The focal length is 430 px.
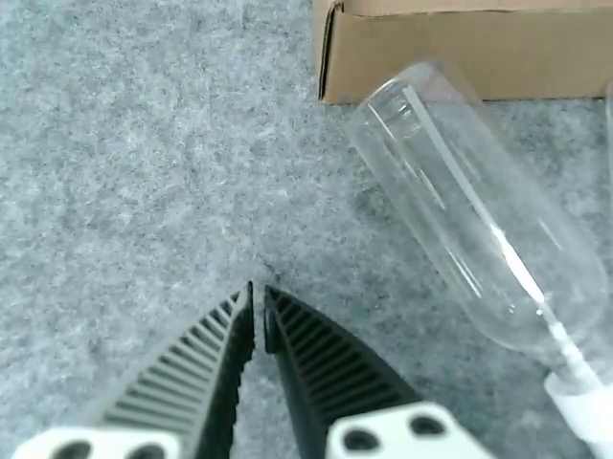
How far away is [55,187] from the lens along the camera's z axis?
0.558 ft

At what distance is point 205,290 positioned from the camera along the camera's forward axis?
0.516ft

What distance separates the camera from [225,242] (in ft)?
0.528

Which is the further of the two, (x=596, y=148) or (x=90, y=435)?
(x=596, y=148)

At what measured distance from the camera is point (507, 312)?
0.473 feet

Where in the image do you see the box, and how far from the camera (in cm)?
[460, 48], 14.0 cm

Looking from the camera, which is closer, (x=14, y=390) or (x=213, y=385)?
(x=213, y=385)

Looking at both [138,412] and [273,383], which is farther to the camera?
[273,383]

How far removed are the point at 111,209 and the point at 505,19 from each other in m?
0.150

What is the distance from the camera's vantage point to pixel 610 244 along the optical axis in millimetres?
154

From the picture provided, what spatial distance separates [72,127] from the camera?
0.176 meters

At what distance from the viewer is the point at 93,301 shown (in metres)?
0.158

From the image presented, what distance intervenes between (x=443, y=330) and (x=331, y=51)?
0.102m

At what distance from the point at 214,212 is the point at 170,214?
0.016 m

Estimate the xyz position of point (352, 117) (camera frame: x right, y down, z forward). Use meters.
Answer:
(0.018, -0.045, 0.164)

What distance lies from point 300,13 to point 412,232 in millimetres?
109

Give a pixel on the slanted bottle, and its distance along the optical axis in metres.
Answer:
(469, 220), 0.148 metres

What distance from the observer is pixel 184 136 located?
0.175 meters

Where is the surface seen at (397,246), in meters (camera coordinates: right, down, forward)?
(0.033, 0.004, 0.158)
